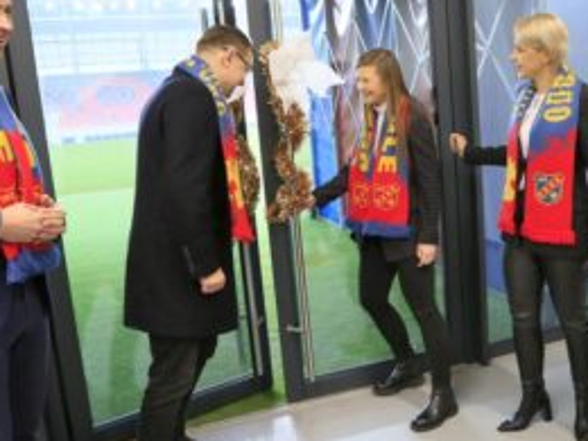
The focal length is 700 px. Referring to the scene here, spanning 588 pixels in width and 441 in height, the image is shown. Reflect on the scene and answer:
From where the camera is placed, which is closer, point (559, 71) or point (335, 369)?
point (559, 71)

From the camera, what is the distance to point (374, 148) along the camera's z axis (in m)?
2.76

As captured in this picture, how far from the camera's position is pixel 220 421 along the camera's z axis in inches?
120

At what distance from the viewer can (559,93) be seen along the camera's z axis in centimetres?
232

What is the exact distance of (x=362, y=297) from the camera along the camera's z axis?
2.98 meters

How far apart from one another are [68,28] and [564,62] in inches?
73.9

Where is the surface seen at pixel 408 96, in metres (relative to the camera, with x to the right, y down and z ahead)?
(0.45, -0.48, 2.68)

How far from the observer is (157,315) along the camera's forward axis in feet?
7.00

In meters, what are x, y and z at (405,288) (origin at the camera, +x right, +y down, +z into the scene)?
(0.46, 0.28, 2.83)

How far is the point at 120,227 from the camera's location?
10.1 ft

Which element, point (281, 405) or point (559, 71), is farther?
point (281, 405)

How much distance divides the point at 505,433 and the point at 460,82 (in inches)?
59.9

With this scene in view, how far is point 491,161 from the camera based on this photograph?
2.73 m

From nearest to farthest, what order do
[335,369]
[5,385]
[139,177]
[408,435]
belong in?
1. [5,385]
2. [139,177]
3. [408,435]
4. [335,369]

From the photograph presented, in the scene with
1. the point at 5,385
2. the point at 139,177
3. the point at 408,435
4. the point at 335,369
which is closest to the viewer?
the point at 5,385

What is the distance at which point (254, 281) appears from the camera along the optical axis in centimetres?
317

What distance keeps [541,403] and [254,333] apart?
130 centimetres

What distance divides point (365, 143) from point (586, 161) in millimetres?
881

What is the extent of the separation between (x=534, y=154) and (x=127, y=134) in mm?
1652

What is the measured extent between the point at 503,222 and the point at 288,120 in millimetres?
921

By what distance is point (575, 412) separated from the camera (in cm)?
263

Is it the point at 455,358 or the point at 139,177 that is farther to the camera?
the point at 455,358

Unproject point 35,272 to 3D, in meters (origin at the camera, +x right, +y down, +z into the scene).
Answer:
(-0.59, 0.12, 1.70)
